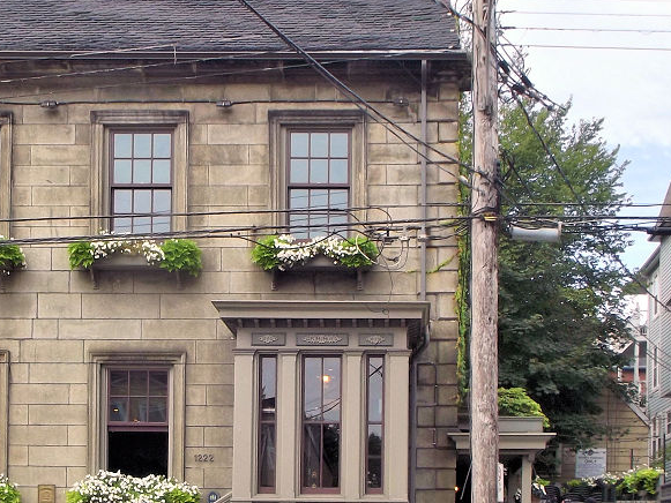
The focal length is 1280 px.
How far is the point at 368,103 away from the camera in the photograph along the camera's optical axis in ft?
60.9

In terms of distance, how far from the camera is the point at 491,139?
14.4 meters

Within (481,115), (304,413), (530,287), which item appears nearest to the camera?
(481,115)

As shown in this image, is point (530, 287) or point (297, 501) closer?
point (297, 501)

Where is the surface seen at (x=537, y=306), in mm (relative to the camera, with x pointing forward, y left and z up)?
(34412, -5313, -1460)

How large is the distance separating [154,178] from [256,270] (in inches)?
81.7

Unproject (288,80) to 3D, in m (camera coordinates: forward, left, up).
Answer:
(18.69, 0.69, 2.48)

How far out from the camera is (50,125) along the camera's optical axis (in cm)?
1861

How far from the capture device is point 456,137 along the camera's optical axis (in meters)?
18.6

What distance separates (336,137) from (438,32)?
6.96 ft

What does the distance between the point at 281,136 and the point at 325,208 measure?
1227 millimetres

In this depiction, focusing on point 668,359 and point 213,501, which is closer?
point 213,501

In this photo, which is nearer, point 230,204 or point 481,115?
point 481,115

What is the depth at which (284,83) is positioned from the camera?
18.7 m

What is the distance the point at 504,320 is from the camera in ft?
107

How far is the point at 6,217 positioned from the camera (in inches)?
728

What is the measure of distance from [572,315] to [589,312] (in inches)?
42.2

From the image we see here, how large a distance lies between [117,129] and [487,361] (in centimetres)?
742

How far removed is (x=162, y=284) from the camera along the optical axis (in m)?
18.3

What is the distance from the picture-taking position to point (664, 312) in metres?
45.5

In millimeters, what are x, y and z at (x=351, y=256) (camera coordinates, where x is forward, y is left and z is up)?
(18039, -221, -75)

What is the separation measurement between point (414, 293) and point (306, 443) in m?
2.77

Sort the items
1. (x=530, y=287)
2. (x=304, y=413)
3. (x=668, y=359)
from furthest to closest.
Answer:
(x=668, y=359)
(x=530, y=287)
(x=304, y=413)
